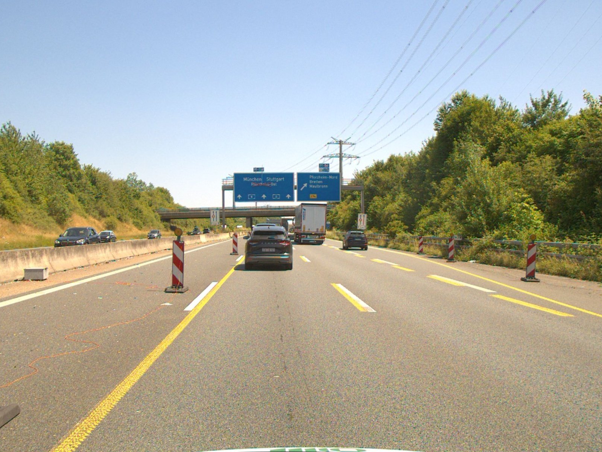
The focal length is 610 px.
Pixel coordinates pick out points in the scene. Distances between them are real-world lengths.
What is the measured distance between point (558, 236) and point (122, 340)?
24.0m

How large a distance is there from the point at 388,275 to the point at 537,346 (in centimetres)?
1256

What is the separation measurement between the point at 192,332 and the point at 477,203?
3031cm

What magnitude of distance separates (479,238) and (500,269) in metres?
7.33

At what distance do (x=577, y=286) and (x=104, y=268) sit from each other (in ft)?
52.2

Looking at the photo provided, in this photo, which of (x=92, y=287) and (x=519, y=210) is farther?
(x=519, y=210)

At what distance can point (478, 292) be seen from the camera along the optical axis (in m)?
15.8

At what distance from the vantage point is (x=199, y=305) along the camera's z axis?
12.0 m

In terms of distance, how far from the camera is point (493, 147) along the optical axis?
52660 millimetres

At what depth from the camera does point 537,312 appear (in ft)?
39.4

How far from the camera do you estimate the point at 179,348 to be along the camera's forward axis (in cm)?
768

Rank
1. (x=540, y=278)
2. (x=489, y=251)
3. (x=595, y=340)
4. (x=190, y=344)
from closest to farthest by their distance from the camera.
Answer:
(x=190, y=344) → (x=595, y=340) → (x=540, y=278) → (x=489, y=251)

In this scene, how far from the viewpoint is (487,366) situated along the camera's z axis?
7034mm

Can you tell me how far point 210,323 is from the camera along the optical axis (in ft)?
32.2

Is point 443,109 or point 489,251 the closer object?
point 489,251

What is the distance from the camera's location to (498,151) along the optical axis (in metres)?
51.9

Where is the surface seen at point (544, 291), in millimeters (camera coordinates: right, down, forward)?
(6431, 1645, 16200)

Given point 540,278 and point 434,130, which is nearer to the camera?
point 540,278

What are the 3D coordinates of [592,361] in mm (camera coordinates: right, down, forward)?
(3493, 1548, 7393)

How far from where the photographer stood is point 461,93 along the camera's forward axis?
67.3 meters

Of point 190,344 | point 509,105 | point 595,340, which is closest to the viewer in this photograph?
point 190,344

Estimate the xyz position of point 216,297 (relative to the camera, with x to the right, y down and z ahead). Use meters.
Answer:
(-1.87, 1.51, 13.43)

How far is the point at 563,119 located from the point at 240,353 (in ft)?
126
